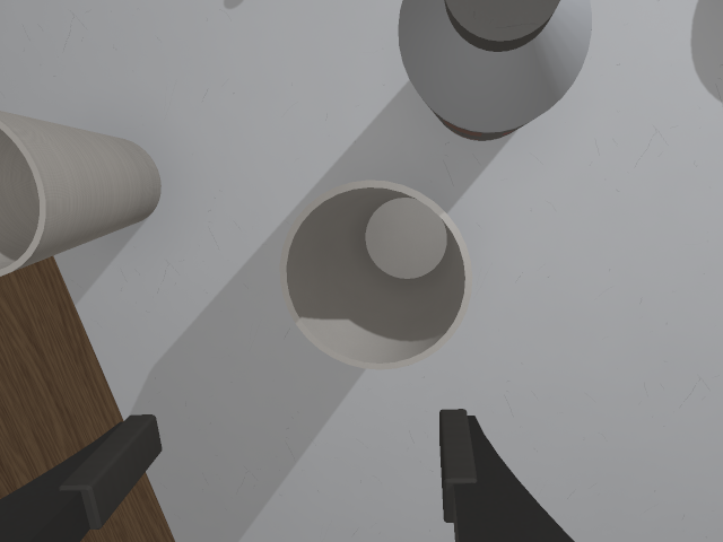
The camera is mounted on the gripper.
From the wrist camera, does the cup at pixel (5, 193) show up left or right of the gripper? left
How far from the tips of my gripper is the spot at (567, 60)? around 13.7 centimetres
Shift the hand to face the bottle: how much over and up or down? 4.8 centimetres to the right, 7.9 centimetres up
Should you shift left or right to be lined up with the spot at (575, 499)? right
How should the TCP move vertically in its camera image, up or down, to point straight at the cup at pixel (5, 193)? up
